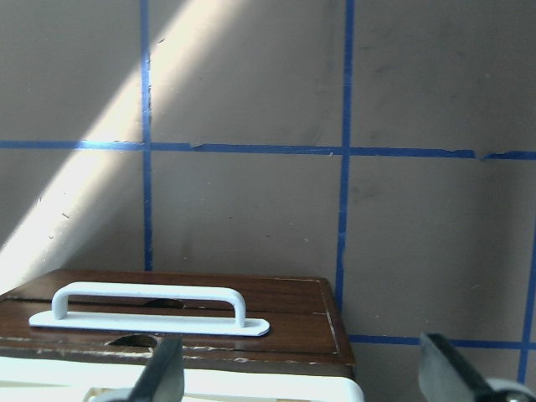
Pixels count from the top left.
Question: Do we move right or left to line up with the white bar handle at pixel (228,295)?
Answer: Relative to my fingers, the white bar handle at pixel (228,295) is on my left.

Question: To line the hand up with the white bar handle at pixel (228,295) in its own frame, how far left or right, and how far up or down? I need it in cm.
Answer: To center the white bar handle at pixel (228,295) on the tool axis, the gripper moves 4.8 cm to the left and 3.7 cm down.

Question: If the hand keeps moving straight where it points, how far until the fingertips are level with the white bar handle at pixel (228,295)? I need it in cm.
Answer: Counting only the direction the gripper points, the white bar handle at pixel (228,295) is ahead of the jaw tips by 16.3 cm.

